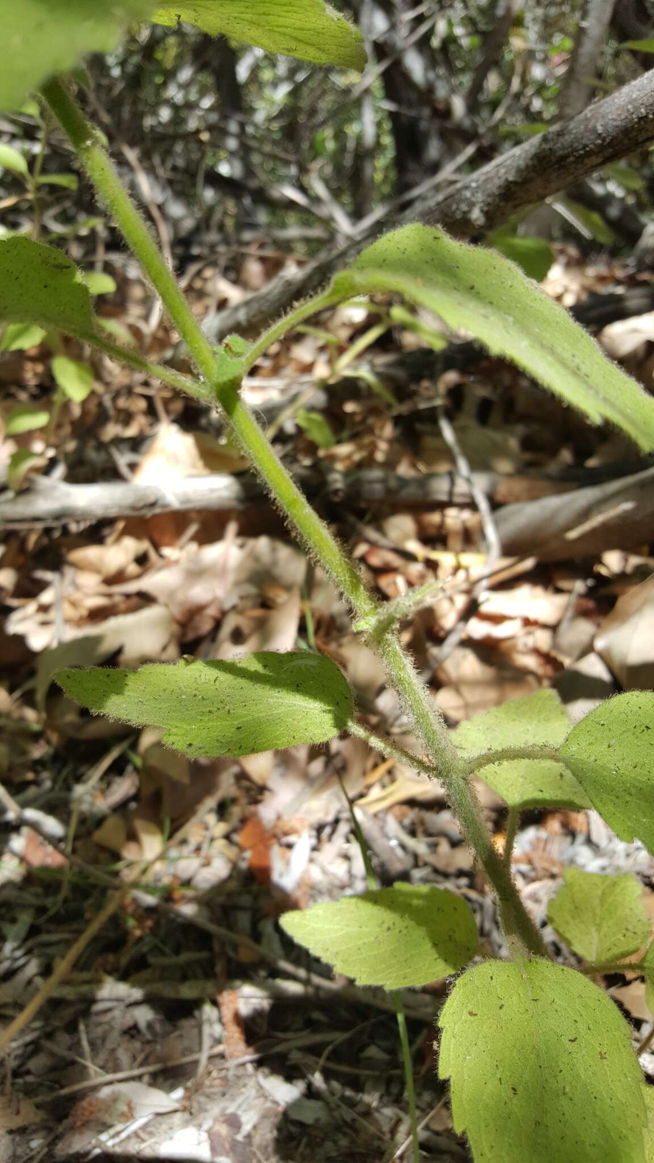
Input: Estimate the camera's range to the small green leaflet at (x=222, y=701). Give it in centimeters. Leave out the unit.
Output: 15.2
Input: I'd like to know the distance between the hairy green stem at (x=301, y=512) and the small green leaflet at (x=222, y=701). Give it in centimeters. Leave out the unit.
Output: 3.3
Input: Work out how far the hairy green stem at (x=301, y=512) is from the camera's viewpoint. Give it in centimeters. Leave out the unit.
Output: 15.3
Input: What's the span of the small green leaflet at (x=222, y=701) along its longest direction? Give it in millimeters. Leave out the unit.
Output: 47
